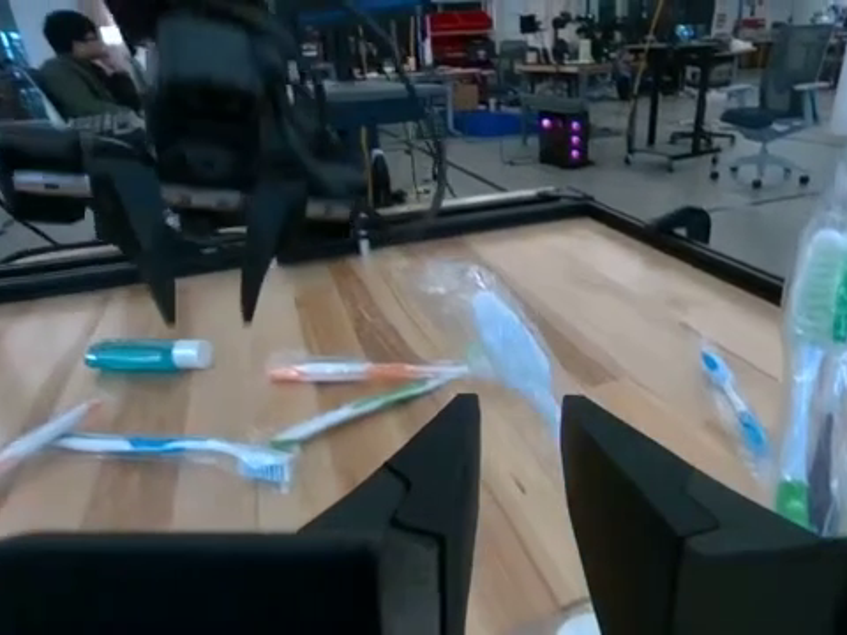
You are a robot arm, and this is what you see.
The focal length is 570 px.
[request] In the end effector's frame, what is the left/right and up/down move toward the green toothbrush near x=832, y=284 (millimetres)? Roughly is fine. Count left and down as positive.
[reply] [-79, -15]
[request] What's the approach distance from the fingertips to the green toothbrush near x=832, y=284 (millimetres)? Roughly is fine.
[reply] 38
